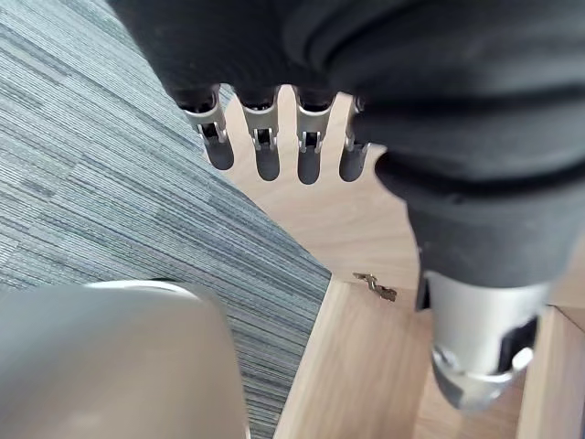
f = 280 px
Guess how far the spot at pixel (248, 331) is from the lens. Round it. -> 0.63 m.
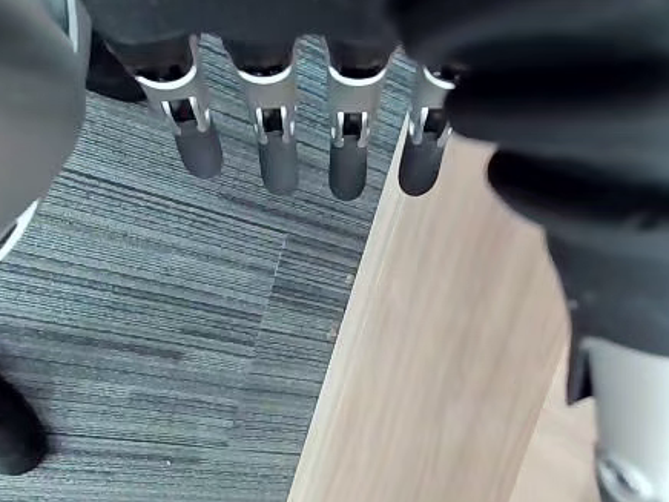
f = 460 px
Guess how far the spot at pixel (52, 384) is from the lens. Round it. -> 0.56 m.
